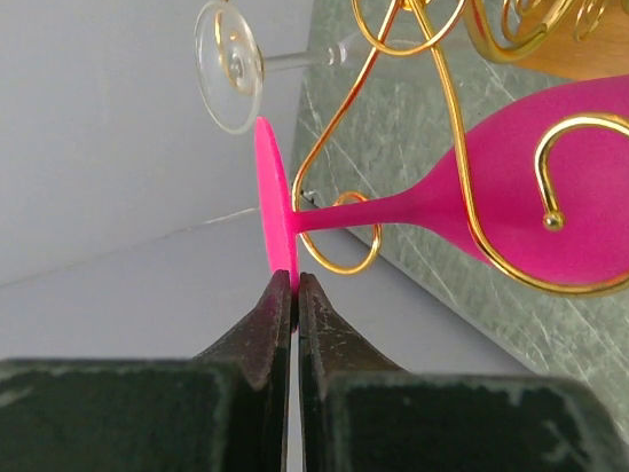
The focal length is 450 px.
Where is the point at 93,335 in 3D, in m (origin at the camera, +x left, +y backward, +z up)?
(0.253, -0.506, -0.114)

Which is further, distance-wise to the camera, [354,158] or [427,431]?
[354,158]

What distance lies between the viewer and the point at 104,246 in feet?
2.02

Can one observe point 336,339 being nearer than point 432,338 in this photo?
Yes

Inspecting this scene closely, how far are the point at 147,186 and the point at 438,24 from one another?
16.68 inches

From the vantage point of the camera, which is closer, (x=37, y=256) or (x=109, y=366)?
(x=109, y=366)

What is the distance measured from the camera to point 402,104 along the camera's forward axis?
0.56 meters

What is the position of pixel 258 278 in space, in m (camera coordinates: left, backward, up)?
(0.079, -0.629, -0.060)

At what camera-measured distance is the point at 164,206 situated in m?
0.65

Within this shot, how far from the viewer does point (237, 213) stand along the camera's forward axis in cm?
75.5

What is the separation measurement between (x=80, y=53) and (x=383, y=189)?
1.338 feet

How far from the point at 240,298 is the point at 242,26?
0.42 m

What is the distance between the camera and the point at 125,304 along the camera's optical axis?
55.3 centimetres

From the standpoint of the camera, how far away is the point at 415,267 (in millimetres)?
626

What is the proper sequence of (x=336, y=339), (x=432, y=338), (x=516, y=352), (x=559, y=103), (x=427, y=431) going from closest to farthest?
(x=427, y=431)
(x=336, y=339)
(x=559, y=103)
(x=516, y=352)
(x=432, y=338)

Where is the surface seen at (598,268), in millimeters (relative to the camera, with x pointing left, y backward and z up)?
(-96, -153, -11)

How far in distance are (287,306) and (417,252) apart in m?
0.52

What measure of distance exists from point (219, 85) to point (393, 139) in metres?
0.37

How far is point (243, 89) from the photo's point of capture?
9.55 inches

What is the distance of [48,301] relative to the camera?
0.54 m

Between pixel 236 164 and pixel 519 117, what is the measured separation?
0.58 metres

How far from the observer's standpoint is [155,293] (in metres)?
0.57

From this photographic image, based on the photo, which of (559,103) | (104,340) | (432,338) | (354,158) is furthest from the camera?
(354,158)
